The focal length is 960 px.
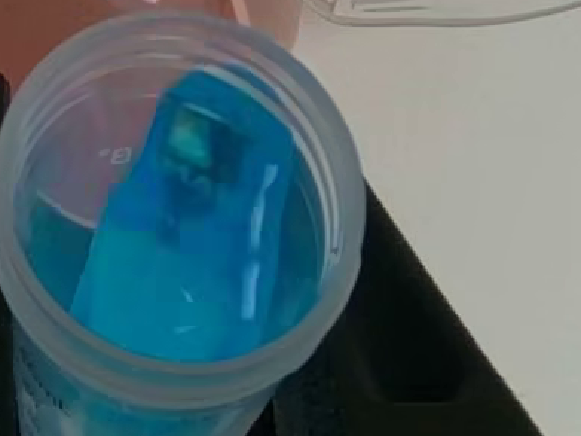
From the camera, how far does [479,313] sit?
337mm

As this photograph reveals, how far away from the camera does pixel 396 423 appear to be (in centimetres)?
8.1

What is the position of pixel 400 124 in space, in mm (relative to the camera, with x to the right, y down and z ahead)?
(30, -28, 294)

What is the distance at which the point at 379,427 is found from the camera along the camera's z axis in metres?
0.08

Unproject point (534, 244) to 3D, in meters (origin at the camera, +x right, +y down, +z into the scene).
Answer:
(0.067, 0.007, 0.303)

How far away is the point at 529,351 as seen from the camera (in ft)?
1.11

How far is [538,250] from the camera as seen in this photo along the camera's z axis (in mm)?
304

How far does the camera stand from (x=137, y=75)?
97 millimetres

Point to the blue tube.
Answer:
(170,268)

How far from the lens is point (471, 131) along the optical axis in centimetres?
28.3

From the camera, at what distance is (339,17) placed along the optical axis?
0.444 ft
